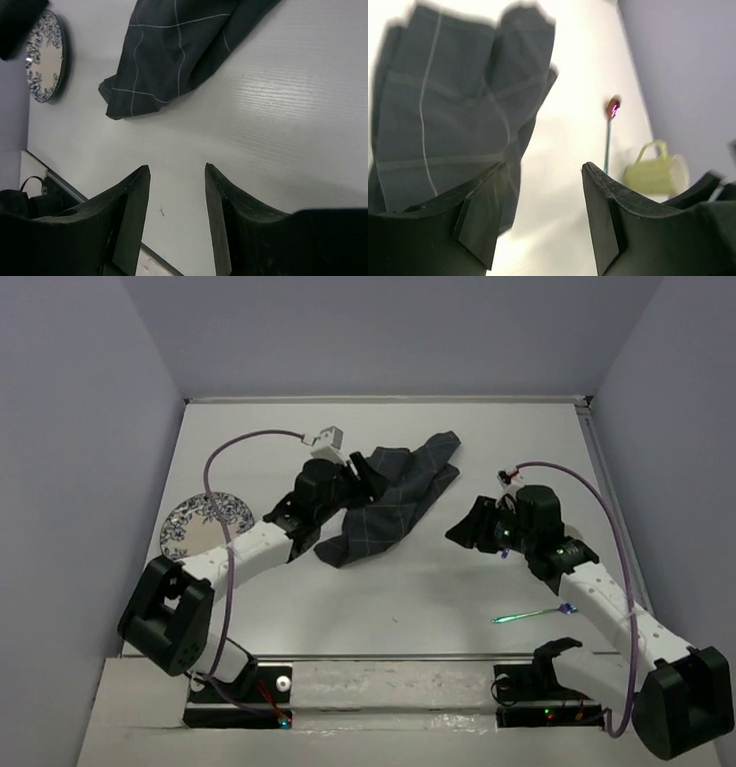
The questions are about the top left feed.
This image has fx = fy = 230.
- Determine whether the plate at (46, 55) is positioned farther from the camera than the cloth at (178, 52). (Y/N)
- Y.
- The spot at (162, 77): less than 12cm from camera? (Y/N)
- N.
- What is the distance between the spot at (19, 113) and the cloth at (178, 52), measured point to point? Roughly is fine.
- 64cm.
- Tell me the distance from the camera to the spot at (19, 113). Roughly is fine.
- 68cm.
- So how far away from us is the spot at (21, 140) in this picture? Roughly is fine.
- 70cm.
- between the spot at (228, 224) and the spot at (300, 12) which is further from camera
- The spot at (300, 12).
- Range to the spot at (202, 31)? Roughly is fine.
- 25cm.
- I'm checking: the spot at (71, 112) further than 80cm from the camera? (Y/N)
- N.
